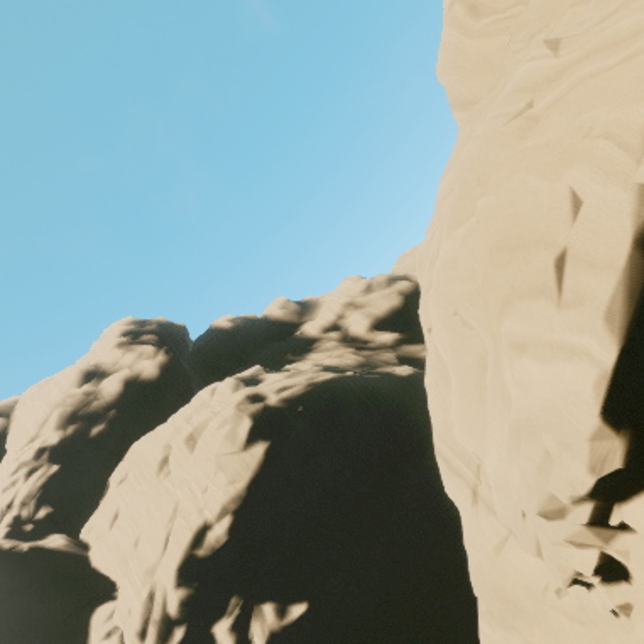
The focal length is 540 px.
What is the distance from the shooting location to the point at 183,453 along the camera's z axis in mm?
52882

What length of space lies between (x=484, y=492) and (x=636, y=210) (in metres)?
12.8

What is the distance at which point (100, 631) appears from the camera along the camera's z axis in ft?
152

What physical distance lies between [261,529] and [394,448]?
16100mm

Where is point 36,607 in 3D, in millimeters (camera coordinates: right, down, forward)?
(-28022, 28023, 51488)

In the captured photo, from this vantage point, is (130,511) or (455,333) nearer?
(455,333)

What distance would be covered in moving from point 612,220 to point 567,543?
8.59 meters

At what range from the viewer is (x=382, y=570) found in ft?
157

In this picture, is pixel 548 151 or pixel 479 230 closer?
pixel 548 151

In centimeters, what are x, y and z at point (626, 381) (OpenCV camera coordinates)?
(624, 124, 1134)

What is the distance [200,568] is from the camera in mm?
45098

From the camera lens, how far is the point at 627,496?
12408 millimetres

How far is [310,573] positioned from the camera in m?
45.0

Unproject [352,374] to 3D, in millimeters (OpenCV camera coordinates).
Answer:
(3336, 6016, 61206)

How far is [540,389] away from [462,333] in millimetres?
4367

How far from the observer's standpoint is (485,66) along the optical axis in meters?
22.8

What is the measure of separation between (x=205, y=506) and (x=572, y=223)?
42862 mm

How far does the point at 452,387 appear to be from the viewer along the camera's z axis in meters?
18.9

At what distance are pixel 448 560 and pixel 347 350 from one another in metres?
35.8

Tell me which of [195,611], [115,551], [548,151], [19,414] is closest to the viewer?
[548,151]

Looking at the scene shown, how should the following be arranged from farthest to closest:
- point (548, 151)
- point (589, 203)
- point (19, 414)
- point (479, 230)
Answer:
point (19, 414) > point (479, 230) > point (548, 151) > point (589, 203)

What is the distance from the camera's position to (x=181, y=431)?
56.0 m

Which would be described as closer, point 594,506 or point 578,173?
point 578,173
